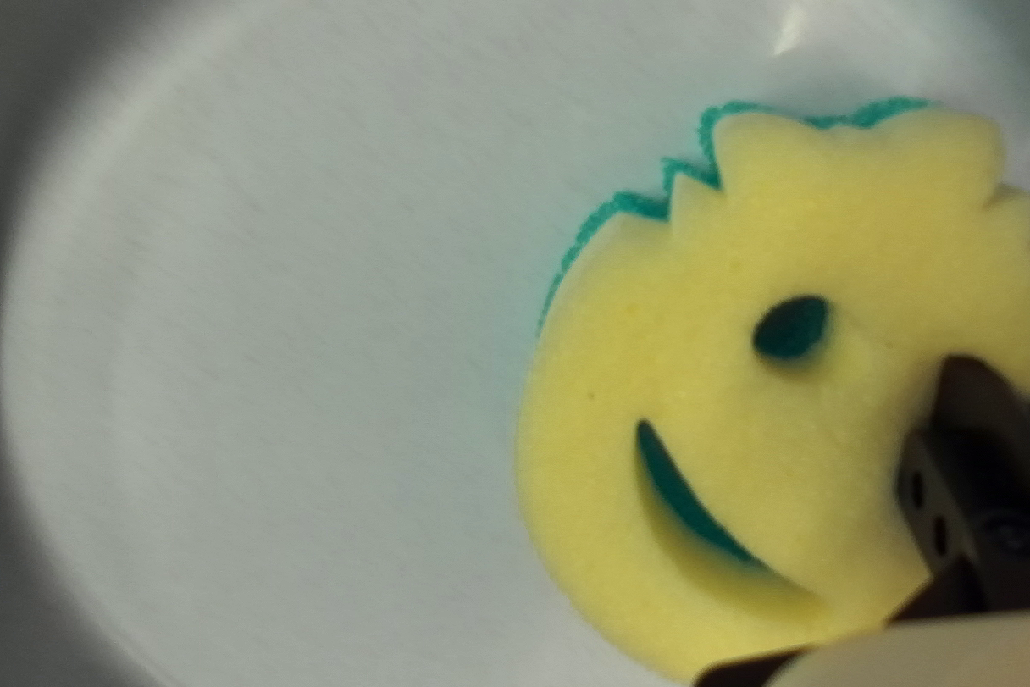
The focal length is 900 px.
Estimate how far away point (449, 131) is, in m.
0.156
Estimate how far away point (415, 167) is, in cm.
15.8
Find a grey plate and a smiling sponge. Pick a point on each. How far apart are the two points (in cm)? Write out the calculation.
Grey plate: pixel (218, 197), depth ≈ 15.8 cm
Smiling sponge: pixel (772, 296), depth ≈ 13.8 cm
Gap in the image plane ≈ 9.6 cm
Depth gap = 15.8 - 13.8 = 2.0 cm
Distance = sqrt(gap in the image plane^2 + depth gap^2) = sqrt(9.6^2 + 2.0^2) = 9.8 cm
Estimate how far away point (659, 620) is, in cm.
16.0
